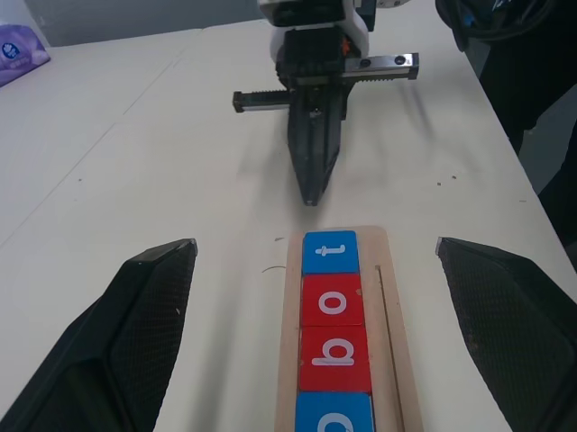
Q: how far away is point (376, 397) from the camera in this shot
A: 14.4 cm.
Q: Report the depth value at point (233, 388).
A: 17.1 cm.
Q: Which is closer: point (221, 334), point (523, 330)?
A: Point (523, 330).
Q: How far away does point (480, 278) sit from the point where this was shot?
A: 8.2 cm.
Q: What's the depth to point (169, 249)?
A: 8.7 cm.
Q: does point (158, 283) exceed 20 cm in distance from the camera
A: No.
